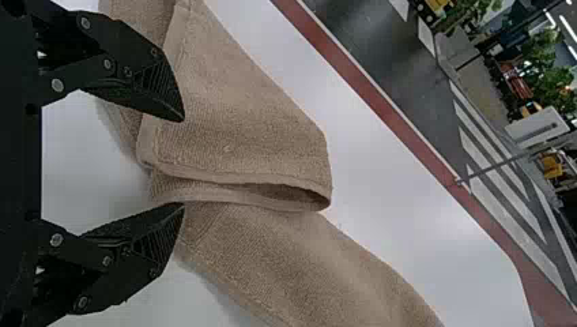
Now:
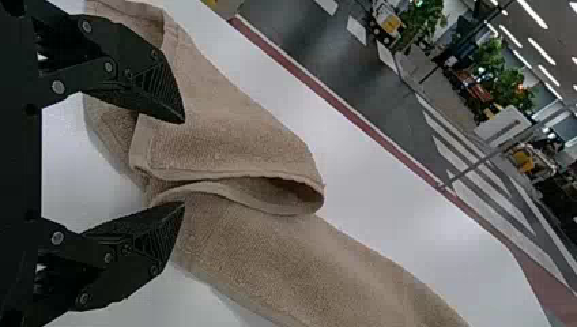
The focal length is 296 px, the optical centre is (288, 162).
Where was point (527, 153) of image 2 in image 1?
[557, 159]
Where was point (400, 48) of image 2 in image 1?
[443, 29]
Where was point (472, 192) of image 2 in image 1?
[489, 192]
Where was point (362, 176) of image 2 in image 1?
[376, 174]
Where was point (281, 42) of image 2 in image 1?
[315, 9]
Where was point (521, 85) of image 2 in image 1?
[568, 85]
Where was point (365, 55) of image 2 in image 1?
[403, 32]
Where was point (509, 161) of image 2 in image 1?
[536, 165]
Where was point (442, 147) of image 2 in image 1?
[467, 141]
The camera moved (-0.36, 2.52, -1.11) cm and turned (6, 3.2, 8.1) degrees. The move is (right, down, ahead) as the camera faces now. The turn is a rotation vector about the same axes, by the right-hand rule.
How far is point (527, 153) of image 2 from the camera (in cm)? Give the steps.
Match in image 1: (557, 159)
Lens distortion: small
Corrected for the turn = (557, 159) rotated by (-6, -3.2, -8.1) degrees = (527, 154)
Parallax in y = 154 - 153 = 1 px, too small to triangulate
Estimated depth ≈ 655.0 cm
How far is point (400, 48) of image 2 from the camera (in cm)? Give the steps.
Match in image 1: (443, 29)
Lens distortion: small
Corrected for the turn = (443, 29) rotated by (-6, -3.2, -8.1) degrees = (400, 50)
Parallax in y = 50 - 48 = 2 px, too small to triangulate
Estimated depth ≈ 784.1 cm
